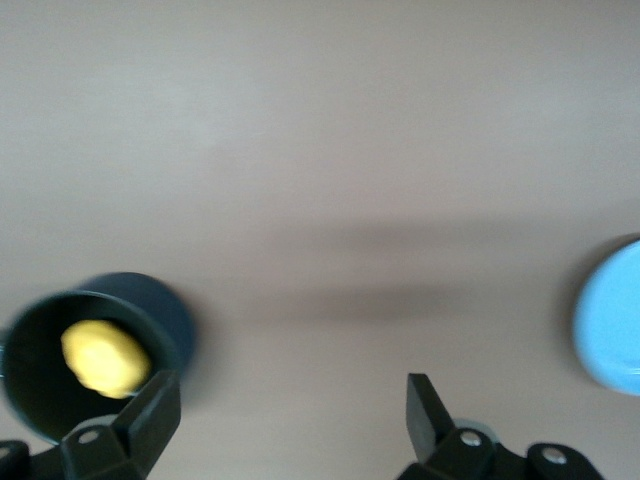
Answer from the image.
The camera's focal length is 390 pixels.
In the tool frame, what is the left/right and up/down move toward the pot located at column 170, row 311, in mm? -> Aligning the claw with the pot located at column 170, row 311 in gripper coordinates takes 143 mm left and 39 mm down.
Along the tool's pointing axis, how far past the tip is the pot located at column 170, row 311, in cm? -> Something like 23 cm.
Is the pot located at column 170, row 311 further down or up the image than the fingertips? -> In the image, the pot located at column 170, row 311 appears further up.
